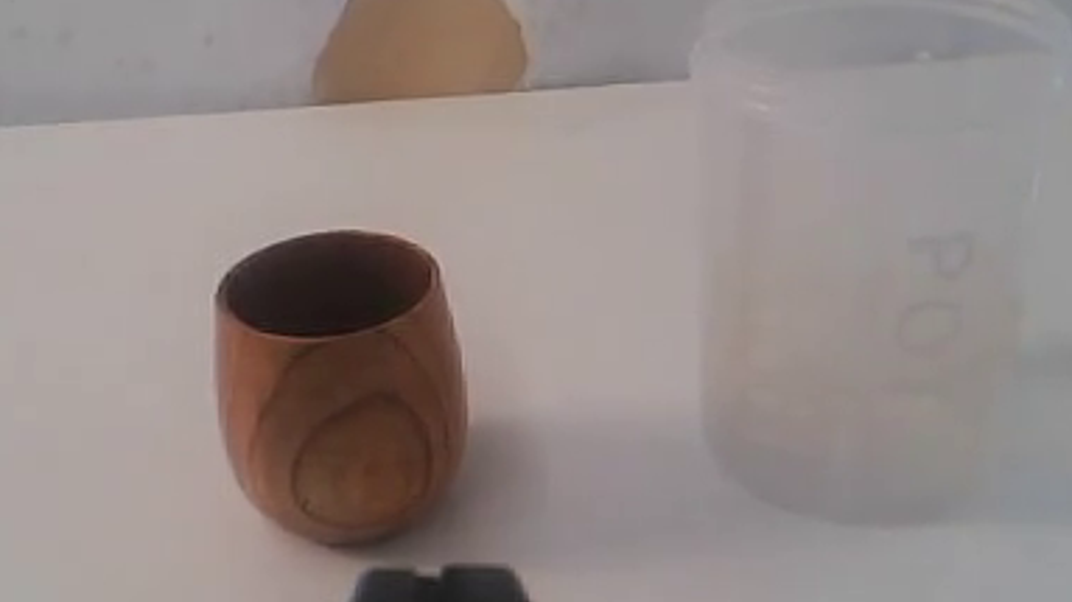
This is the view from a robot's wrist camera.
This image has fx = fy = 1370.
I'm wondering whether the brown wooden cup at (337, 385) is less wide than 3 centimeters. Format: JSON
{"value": false}

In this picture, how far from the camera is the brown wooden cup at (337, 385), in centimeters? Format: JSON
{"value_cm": 37.3}

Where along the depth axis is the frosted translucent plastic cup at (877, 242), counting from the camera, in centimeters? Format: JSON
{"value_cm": 36.0}

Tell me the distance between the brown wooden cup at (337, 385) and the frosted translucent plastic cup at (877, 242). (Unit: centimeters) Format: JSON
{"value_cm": 14.7}

